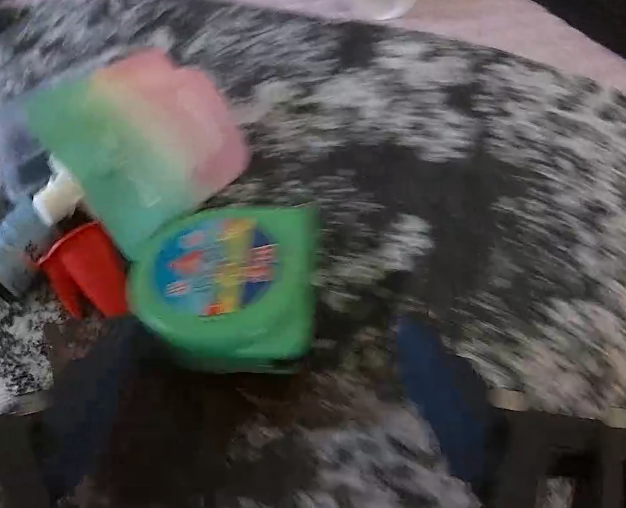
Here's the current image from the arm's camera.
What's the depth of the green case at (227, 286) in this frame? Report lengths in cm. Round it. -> That's 12 centimetres.
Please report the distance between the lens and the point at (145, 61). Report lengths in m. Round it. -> The camera is 0.15 metres from the point at (145, 61).
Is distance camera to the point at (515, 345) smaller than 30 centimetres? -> yes
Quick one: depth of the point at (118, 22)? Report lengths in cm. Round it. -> About 22 centimetres from the camera.
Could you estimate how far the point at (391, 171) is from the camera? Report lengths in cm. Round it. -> Close to 17 centimetres.
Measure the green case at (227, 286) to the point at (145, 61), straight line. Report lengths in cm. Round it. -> 10 centimetres or so.
